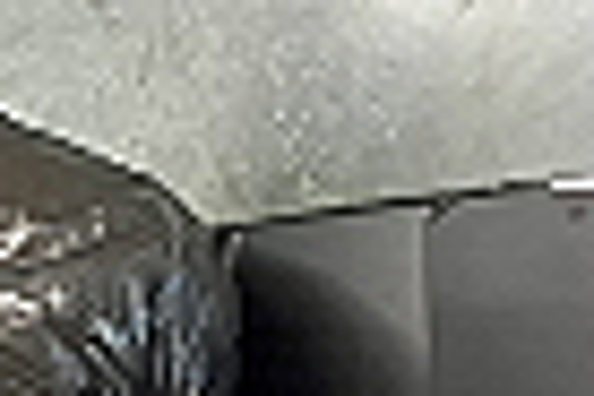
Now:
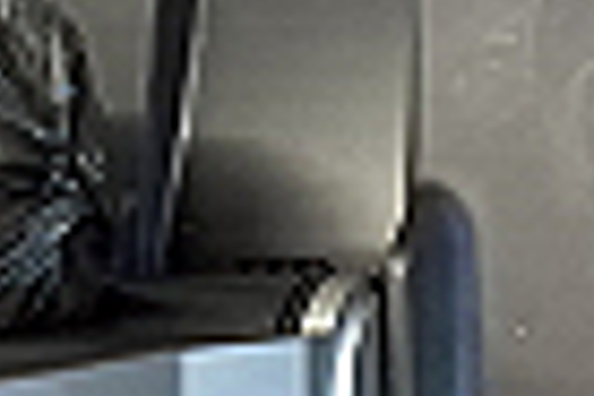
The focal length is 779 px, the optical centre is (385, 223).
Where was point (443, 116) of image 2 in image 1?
out of view
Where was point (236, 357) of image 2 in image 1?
out of view
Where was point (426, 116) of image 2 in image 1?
out of view
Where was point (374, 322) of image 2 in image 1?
out of view
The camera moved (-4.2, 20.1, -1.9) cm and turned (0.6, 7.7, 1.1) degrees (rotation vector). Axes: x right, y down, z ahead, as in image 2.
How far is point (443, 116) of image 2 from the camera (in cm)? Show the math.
In image 1: out of view, so can't triangulate
Depth by eye ≈ 42.1 cm
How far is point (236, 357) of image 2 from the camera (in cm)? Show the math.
In image 1: out of view, so can't triangulate
Depth by eye ≈ 30.1 cm
